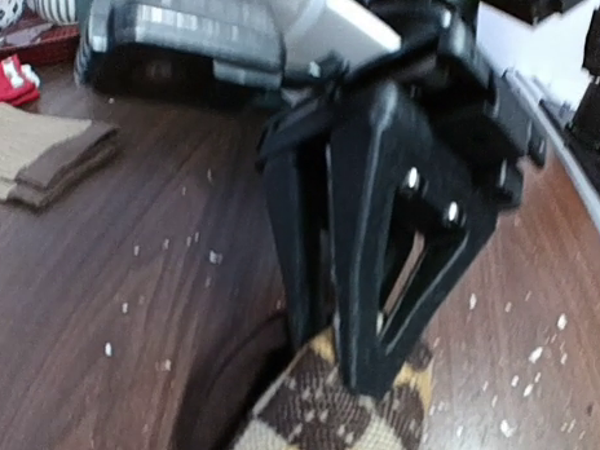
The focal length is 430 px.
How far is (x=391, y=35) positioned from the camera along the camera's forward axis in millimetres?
131

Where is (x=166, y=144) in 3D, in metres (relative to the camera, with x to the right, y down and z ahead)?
(-0.088, -0.053, 0.274)

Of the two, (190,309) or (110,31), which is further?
(190,309)

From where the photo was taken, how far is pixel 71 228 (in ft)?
0.678

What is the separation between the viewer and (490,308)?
0.195m

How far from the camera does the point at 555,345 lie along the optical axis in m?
0.180

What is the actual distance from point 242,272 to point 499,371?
124 millimetres

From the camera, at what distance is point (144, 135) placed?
28.0 cm

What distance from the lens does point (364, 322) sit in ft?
0.365

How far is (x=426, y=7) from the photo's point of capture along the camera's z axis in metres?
0.151

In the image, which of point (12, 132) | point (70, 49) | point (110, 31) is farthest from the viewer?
point (70, 49)

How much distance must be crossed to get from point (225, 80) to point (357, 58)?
0.047 meters

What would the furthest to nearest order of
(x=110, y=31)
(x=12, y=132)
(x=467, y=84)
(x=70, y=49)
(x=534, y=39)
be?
(x=534, y=39) > (x=70, y=49) > (x=12, y=132) > (x=467, y=84) > (x=110, y=31)

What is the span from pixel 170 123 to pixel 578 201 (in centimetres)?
31.2

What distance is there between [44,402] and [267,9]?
15.3 cm

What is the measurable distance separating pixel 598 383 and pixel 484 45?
510 millimetres

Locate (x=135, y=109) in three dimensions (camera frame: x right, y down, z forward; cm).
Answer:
(-12.5, -8.8, 30.8)

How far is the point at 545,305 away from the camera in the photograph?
20.0 cm

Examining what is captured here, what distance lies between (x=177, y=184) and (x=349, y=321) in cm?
16.3

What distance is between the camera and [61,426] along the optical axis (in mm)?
130

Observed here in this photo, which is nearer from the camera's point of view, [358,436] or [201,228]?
[358,436]

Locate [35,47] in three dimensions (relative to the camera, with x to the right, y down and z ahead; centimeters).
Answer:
(-25.9, -17.5, 35.1)

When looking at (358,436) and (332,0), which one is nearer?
(358,436)
